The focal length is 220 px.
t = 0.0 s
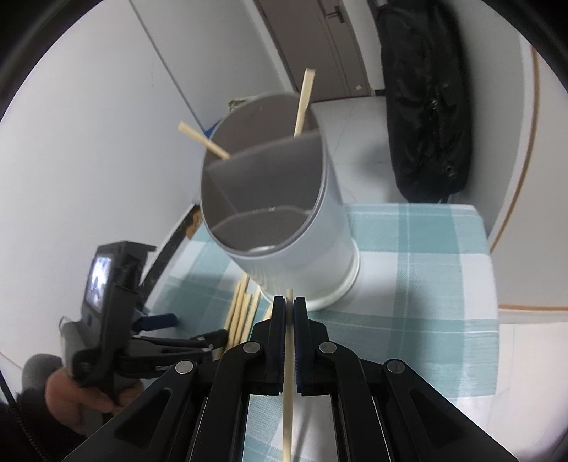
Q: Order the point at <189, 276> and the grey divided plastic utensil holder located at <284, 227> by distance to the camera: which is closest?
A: the grey divided plastic utensil holder located at <284, 227>
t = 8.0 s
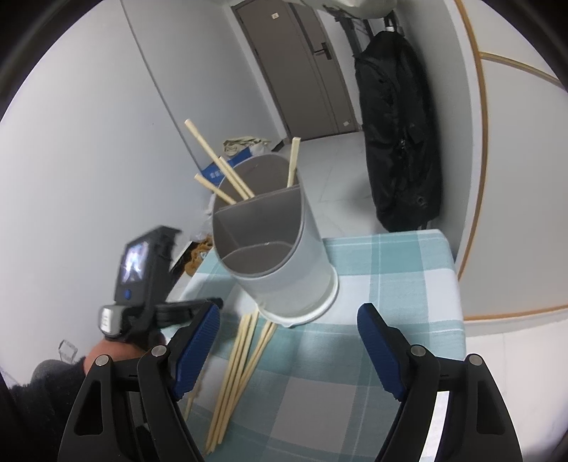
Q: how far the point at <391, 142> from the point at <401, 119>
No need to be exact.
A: ~5 cm
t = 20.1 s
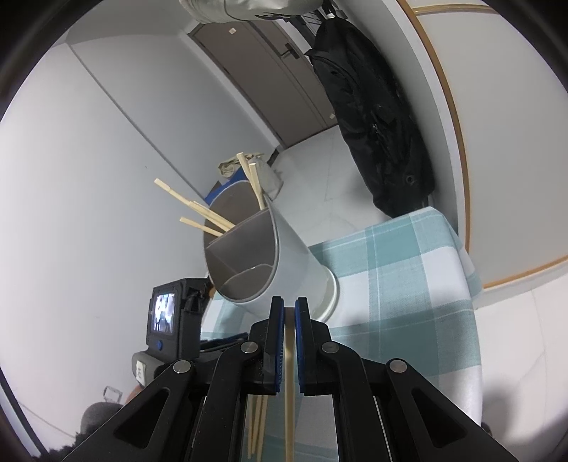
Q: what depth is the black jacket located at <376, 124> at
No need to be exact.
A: ~31 cm
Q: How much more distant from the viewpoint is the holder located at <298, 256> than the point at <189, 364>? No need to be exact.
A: ~16 cm
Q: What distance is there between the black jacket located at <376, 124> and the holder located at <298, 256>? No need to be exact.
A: ~27 cm
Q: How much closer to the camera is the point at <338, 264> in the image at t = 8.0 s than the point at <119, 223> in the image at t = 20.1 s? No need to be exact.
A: 57 cm
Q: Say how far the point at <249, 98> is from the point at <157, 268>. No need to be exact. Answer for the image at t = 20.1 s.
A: ~208 cm
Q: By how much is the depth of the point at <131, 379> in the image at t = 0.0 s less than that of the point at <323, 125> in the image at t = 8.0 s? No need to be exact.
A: 209 cm
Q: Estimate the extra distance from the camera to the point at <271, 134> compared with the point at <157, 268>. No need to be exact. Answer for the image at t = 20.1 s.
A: ~130 cm
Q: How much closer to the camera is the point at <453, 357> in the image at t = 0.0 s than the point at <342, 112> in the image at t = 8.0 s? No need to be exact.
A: 188 cm
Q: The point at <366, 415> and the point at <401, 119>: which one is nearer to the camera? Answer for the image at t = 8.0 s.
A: the point at <366, 415>
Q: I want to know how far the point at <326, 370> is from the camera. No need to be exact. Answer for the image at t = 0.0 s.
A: ~7 cm
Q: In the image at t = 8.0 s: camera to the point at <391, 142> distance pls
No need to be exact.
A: ~33 cm
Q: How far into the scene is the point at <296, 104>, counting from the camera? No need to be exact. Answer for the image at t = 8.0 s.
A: ~208 cm
